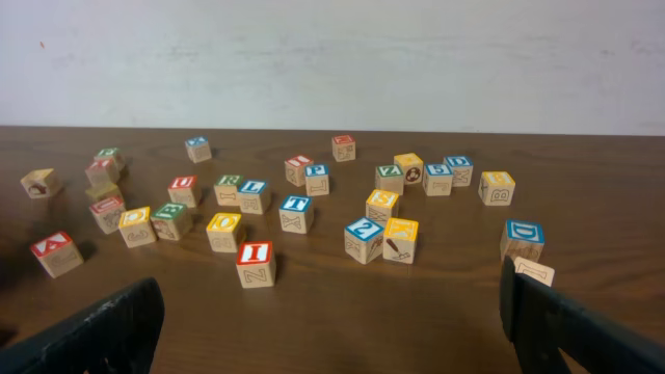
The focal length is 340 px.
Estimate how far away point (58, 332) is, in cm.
6.6
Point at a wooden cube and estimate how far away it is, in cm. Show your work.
Position in the image: (56, 250)
Opposite edges: (48, 238), (66, 271)
Size in the image = √((66 − 48)² + (271 − 238)²) = 38 px
Physical size ≈ 3.8 cm
Distance = focal length × physical size / size in the image = 340 × 3.8 / 38 = 34.0 cm
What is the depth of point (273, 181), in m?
0.477
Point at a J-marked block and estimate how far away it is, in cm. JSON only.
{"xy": [523, 239], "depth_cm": 30.9}
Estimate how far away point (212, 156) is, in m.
0.560
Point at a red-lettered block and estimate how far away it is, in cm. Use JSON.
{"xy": [183, 187], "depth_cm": 41.5}
